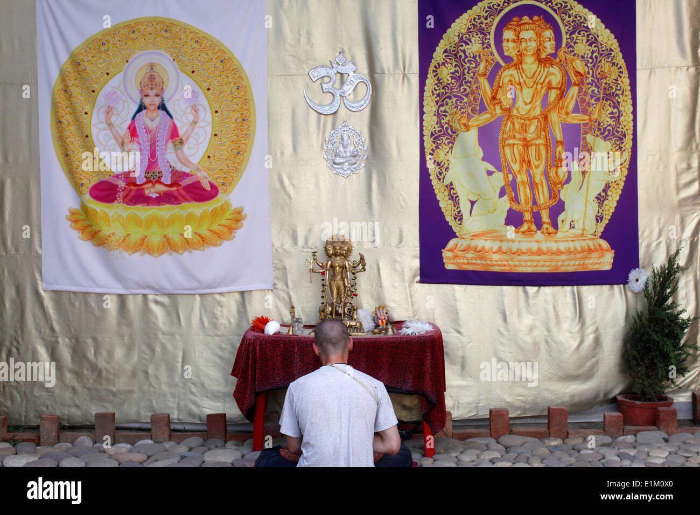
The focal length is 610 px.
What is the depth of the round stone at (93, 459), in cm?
428.5
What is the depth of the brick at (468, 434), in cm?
468.4
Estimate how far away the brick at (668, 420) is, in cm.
468.4
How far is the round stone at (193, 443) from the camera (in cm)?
462.9
